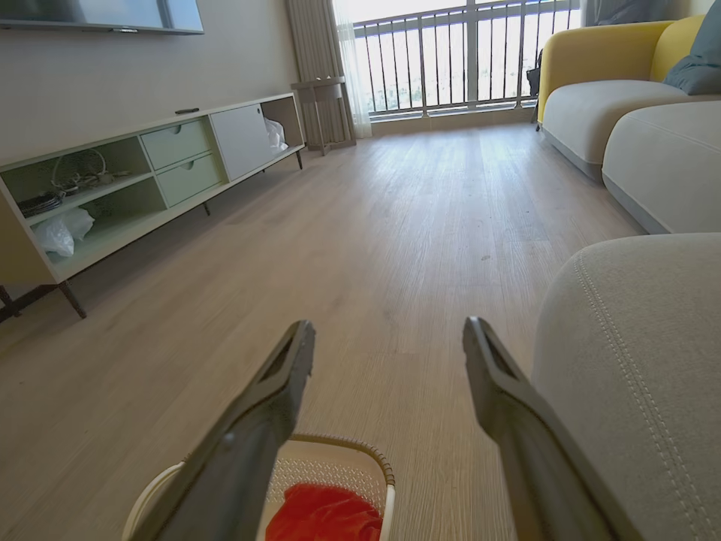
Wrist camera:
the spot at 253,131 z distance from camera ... 208.9 cm
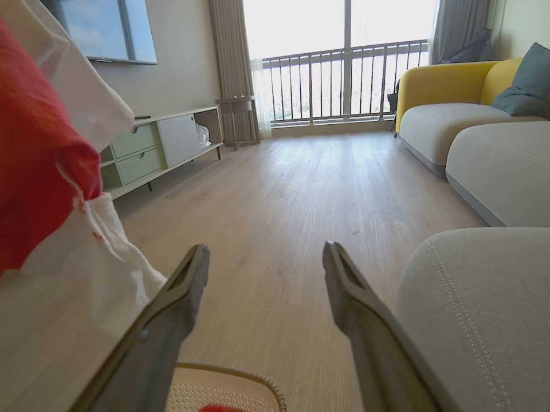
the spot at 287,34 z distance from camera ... 350.9 cm
